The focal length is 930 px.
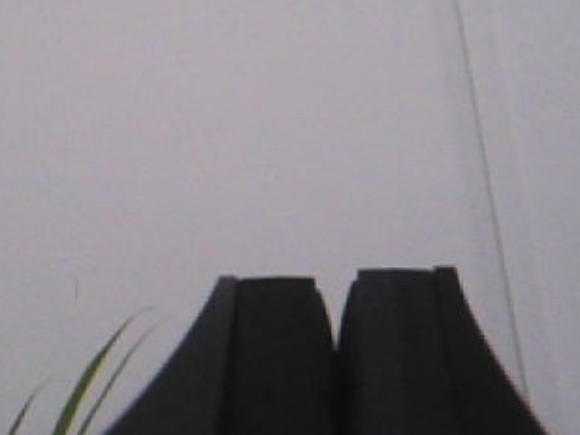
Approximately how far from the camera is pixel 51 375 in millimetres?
815

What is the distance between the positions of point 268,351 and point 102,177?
716mm

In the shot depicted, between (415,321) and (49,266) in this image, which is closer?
(415,321)

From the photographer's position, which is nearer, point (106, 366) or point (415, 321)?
point (415, 321)

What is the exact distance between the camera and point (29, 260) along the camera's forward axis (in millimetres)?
806

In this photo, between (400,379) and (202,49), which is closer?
(400,379)

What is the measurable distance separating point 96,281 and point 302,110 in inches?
8.92

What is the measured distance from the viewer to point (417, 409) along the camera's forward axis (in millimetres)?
90

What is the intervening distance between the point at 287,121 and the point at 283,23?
0.085 m

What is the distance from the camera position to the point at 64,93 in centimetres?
79.3

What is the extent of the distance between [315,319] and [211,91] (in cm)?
69.9

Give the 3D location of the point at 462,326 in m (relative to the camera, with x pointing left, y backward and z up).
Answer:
(-0.019, -0.103, -0.012)

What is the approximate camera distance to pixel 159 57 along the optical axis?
2.589 ft

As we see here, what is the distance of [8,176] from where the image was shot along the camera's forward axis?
80.0 cm

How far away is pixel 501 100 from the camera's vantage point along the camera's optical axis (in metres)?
0.785

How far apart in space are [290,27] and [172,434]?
72.2 centimetres

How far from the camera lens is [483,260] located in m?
0.799

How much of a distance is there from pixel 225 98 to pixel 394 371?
0.709 m

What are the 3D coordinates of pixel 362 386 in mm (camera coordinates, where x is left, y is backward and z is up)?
(-7, -92, -16)

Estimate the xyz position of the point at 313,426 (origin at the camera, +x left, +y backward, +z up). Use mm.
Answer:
(-2, -92, -20)

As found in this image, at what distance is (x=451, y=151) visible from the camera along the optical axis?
0.790 metres
